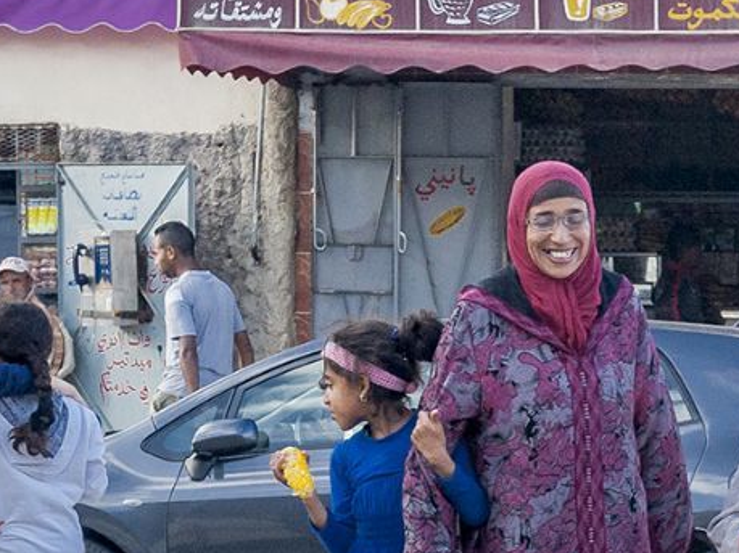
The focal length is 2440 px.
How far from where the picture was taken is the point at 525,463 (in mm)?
5581

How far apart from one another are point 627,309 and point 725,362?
4.07m

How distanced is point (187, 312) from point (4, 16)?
227cm

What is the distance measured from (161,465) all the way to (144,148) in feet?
16.0

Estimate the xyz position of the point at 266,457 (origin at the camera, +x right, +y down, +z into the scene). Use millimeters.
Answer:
(-422, 744, 10083)

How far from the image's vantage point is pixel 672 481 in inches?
227

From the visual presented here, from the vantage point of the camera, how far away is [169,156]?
14.8 m

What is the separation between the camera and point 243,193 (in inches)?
580

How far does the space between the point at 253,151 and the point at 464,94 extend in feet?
4.29

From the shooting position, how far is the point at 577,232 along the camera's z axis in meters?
5.62

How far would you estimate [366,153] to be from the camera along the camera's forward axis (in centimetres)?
1461

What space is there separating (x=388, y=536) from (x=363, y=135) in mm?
8827

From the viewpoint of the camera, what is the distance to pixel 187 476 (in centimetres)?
1016

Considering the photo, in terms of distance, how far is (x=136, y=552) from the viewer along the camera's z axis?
399 inches

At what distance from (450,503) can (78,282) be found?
952 cm

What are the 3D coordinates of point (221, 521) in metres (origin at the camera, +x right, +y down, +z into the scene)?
(-0.60, 1.00, 10.02)

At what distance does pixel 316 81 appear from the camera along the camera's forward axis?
1423 centimetres

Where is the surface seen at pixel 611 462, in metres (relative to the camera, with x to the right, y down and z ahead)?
(0.56, 0.43, 5.63)
